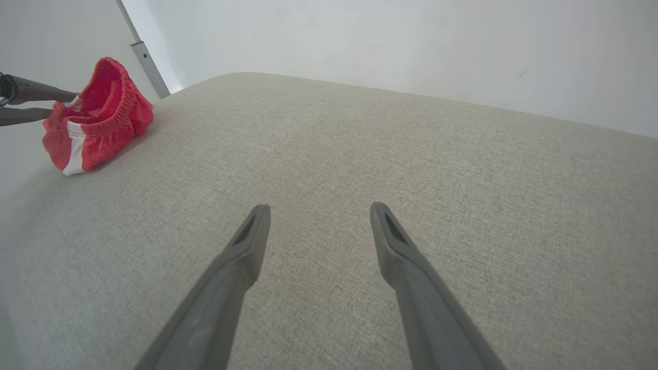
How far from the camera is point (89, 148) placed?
28.5 centimetres

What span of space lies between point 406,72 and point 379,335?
20.07 inches

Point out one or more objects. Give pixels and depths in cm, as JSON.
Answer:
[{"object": "garment", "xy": [97, 124], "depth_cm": 27.9}]

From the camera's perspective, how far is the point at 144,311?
170mm

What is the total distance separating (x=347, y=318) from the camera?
142 mm

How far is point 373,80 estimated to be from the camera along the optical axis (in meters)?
0.55

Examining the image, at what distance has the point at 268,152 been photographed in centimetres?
25.9

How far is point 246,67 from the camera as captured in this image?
0.74 m

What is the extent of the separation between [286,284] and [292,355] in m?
0.04

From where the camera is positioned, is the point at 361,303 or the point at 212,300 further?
the point at 361,303

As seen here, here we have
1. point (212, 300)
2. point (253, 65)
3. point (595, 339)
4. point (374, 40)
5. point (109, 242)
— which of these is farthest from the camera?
point (253, 65)

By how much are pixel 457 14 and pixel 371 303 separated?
478mm

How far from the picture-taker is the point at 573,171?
19.8cm

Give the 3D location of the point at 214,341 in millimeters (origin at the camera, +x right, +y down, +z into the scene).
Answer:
(-28, 34, 60)

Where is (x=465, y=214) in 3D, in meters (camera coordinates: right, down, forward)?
(0.096, 0.007, 0.177)

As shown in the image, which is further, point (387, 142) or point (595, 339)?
point (387, 142)

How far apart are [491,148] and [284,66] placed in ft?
1.95

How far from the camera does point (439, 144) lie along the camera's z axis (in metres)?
0.24
